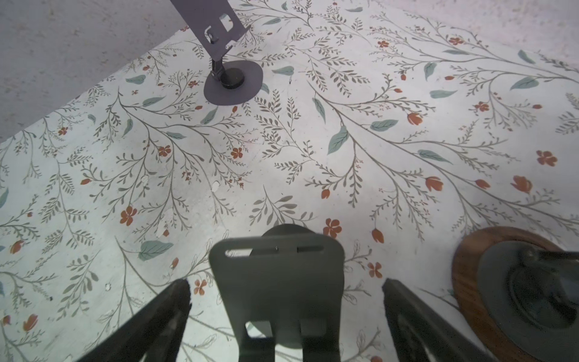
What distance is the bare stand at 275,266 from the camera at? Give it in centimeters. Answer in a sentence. In this image, the depth of the bare stand at 275,266 is roughly 8.6 cm.
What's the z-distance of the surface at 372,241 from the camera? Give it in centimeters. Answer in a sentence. The depth of the surface at 372,241 is 17.5 cm.
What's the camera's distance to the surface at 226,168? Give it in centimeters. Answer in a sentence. The surface at 226,168 is at a depth of 22.2 cm.
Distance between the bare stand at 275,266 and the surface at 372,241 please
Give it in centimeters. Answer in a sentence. In the real scene, the bare stand at 275,266 and the surface at 372,241 are separated by 12.1 cm, point to point.
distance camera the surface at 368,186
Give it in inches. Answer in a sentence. The depth of the surface at 368,186 is 7.8 in.
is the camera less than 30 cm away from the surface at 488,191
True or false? true
